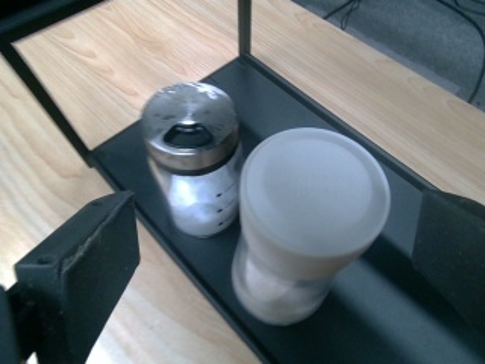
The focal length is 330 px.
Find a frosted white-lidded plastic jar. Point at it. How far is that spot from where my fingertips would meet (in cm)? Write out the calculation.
Where the fingertips would meet: pixel (269, 201), depth: about 11.2 cm
Frosted white-lidded plastic jar: pixel (305, 220), depth: about 11.5 cm
Ahead = object depth - fingertip depth = 11.5 - 11.2 = 0.3 cm
Right of the fingertips: about 1.3 cm
Down from the fingertips: about 0.7 cm
Total distance = sqrt(ahead^2 + right^2 + down^2) = sqrt(0.3^2 + 1.3^2 + 0.7^2) = 1.5 cm
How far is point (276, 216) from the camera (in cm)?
11.6
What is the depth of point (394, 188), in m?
0.282
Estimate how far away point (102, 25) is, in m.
0.403
